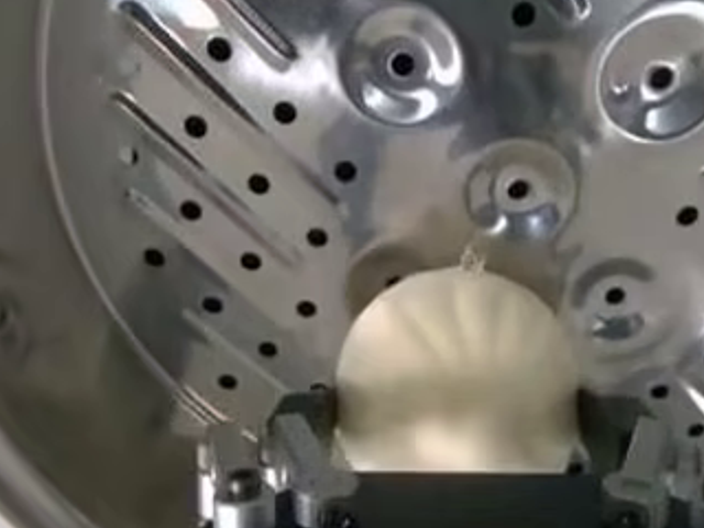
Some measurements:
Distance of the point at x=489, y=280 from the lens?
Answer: ~23.5 cm.
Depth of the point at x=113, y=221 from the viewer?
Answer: ~23.5 cm.
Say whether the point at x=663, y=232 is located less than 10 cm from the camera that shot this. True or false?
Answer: False.
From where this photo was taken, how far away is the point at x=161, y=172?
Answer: ~22.6 cm.
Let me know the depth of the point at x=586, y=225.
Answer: ~21.7 cm.
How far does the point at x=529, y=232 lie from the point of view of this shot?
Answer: ~22.1 cm.
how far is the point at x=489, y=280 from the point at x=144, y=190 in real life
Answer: ~11.2 cm.
